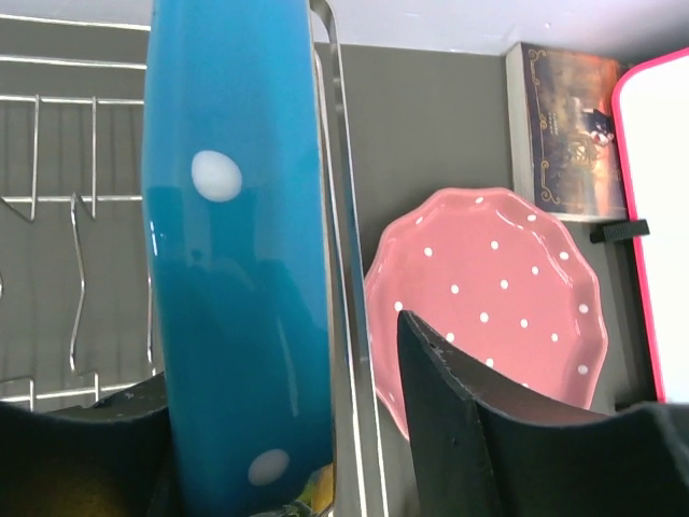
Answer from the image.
- In which direction, right or left, would the blue plate at (233,218) travel across the frame if it were taken away from the middle?
- left
- Is the right half of the image free of the pink plate at (487,266)?
- no
